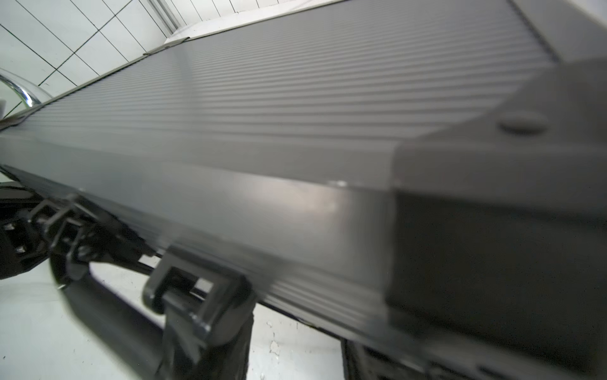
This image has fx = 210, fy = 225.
Question: Say whether the surface at <335, 328> is located less than 1.3 inches from the camera that shot this. True or false?
Answer: False.

Question: distance from camera to the surface at <259, 346>? Report lengths in inches. A rough figure will do. Spell it out.
Answer: Six inches.

Question: The surface at <231, 305> and the surface at <295, 351>: which of them is farther from the lens?
Answer: The surface at <295, 351>.

Question: From the camera, how far is the surface at <253, 305>? Report lengths in inches. A rough figure will do. Spell it out.
Answer: Three inches.

